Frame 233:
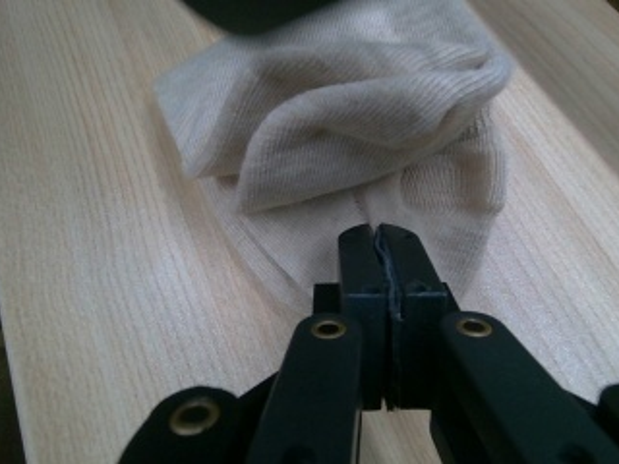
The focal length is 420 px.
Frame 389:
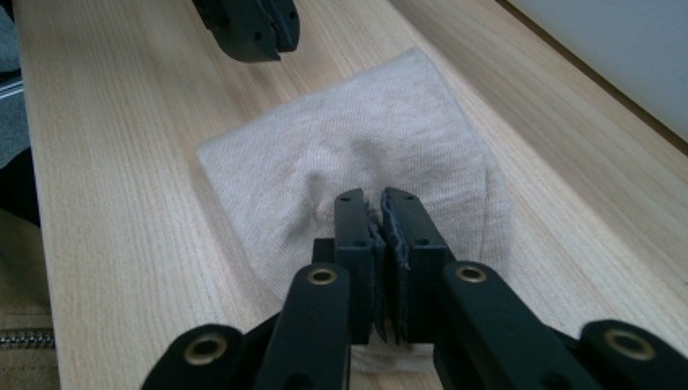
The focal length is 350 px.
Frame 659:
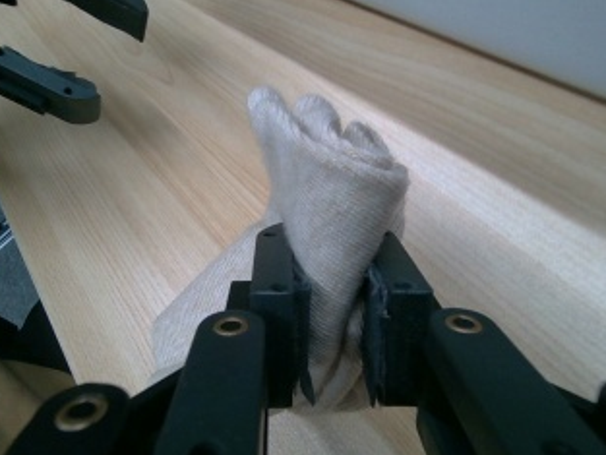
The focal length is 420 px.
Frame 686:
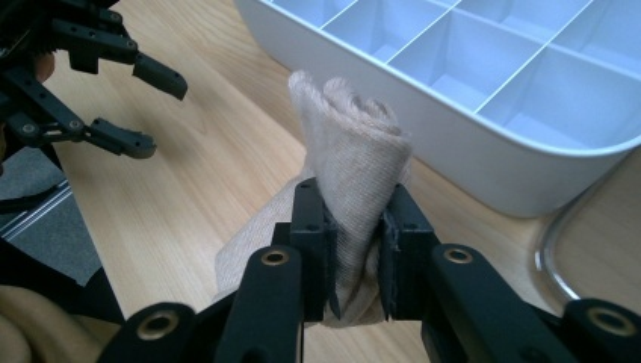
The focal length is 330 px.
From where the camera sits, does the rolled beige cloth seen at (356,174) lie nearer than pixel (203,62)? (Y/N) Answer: Y
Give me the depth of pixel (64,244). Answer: about 110.9 centimeters
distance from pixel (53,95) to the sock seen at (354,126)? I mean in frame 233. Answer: about 12.1 centimeters
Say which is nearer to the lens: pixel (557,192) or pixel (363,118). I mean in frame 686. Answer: pixel (363,118)
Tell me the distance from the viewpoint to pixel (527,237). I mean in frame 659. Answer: about 14.4 centimeters
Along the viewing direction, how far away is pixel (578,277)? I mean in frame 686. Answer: about 17.1 centimeters
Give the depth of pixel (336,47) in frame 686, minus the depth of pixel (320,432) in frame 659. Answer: 5.1 centimeters
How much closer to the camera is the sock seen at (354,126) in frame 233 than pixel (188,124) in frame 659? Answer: 14.4 centimeters
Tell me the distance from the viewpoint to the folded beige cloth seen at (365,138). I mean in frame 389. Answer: about 9.5 centimeters
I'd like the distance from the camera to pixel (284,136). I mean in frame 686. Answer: about 26.6 centimeters
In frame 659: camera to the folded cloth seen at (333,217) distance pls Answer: about 8.0 centimeters
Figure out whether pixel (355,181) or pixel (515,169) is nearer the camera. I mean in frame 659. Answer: pixel (355,181)
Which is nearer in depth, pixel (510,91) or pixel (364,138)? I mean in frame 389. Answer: pixel (364,138)
